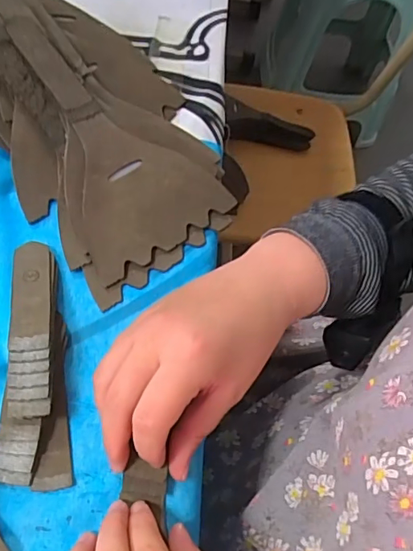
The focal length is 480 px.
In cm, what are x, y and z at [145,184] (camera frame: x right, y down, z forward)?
(-4.8, -6.4, 36.8)

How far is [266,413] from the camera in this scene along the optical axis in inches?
17.08

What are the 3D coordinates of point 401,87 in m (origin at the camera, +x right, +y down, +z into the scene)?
(0.554, -0.532, 1.649)

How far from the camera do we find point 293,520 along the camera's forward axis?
291mm

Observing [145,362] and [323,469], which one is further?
[323,469]

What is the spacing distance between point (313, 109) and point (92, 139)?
70.5 centimetres

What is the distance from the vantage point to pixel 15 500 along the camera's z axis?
25.1 cm

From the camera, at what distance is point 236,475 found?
1.287ft

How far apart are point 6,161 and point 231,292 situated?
221 millimetres

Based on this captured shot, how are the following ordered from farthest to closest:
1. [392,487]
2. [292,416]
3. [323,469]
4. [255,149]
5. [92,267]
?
[255,149], [292,416], [92,267], [323,469], [392,487]

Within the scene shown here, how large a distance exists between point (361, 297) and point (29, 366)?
21.6 centimetres

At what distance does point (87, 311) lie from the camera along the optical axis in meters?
0.33

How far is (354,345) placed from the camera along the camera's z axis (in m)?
0.36

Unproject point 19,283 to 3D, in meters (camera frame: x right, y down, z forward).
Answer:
(-0.129, 0.006, 0.319)

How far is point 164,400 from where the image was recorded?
9.32 inches

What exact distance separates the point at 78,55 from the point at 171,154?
0.12 metres

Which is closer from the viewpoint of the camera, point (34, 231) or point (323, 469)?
point (323, 469)

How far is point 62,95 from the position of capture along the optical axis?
1.216 feet

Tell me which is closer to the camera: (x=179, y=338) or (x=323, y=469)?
(x=179, y=338)

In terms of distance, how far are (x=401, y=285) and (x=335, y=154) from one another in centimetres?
63.5

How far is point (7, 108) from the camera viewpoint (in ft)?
1.22

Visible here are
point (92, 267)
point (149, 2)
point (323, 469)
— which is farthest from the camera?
point (149, 2)

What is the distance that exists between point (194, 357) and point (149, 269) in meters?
0.12
